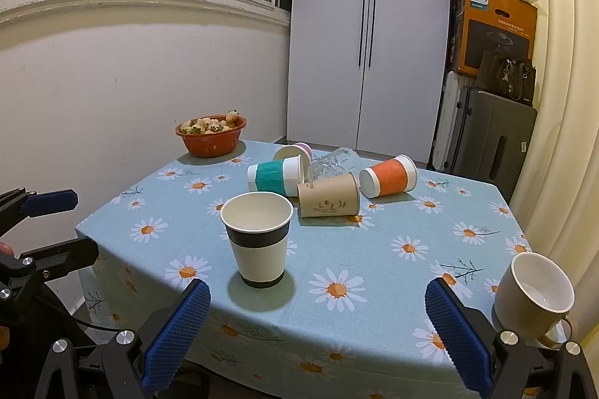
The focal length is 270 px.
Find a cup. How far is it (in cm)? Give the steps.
Pixel: (257, 218)
Edge pixels: (250, 192), (280, 280)
Size in pixels = √((280 - 250)² + (280 - 192)²) = 93 px
Actual size ≈ 10.5 cm
Distance from the camera = focal length · actual size / size in pixels = 270 · 10.5 / 93 = 30.5 cm
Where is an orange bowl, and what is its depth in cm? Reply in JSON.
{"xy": [208, 146], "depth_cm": 57.9}
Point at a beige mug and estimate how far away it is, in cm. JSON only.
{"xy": [528, 301], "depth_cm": 19.2}
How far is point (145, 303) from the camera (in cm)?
33.5
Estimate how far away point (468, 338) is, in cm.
6.9
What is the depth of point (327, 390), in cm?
29.8
